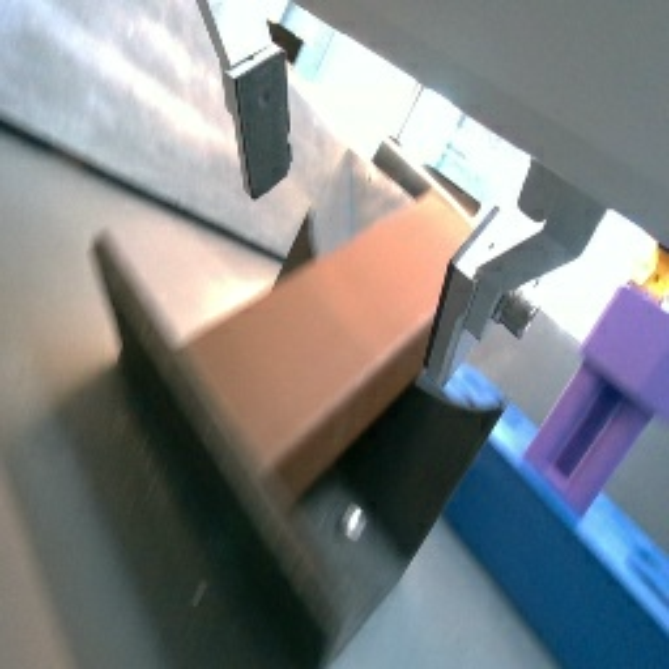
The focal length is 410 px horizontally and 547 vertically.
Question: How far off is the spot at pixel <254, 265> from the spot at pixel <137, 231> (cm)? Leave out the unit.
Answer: 14.2

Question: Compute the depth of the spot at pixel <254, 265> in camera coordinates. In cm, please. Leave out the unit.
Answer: 40.3

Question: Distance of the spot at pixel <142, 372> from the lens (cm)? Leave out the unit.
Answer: 14.1

